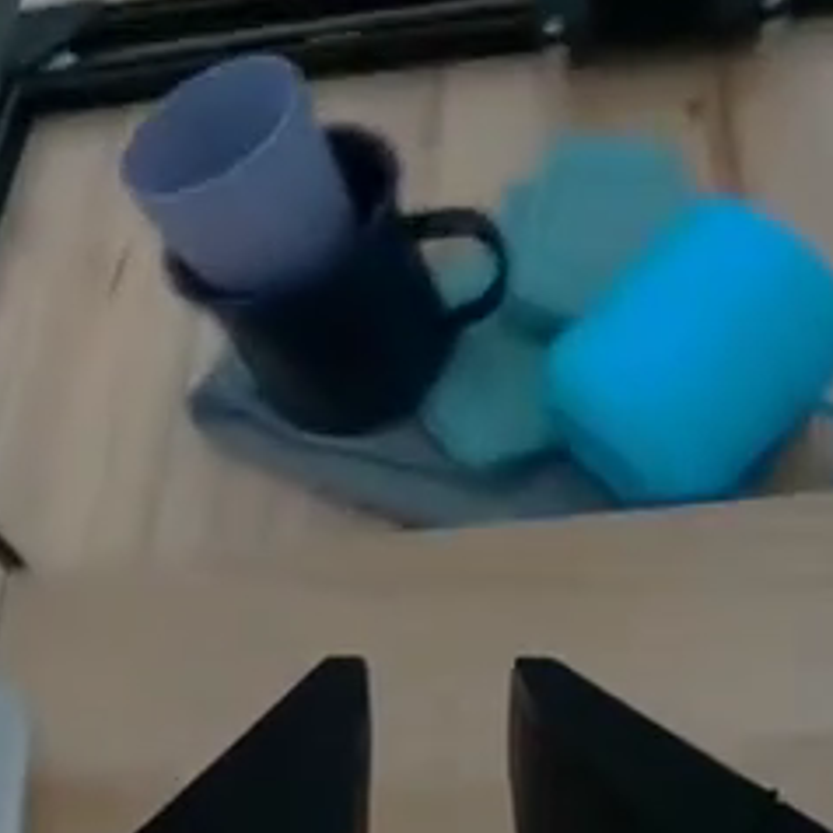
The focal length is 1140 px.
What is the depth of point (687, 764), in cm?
8.1
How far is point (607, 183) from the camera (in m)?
0.52
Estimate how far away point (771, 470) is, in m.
0.45
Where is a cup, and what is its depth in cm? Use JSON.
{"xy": [341, 341], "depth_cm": 45.2}
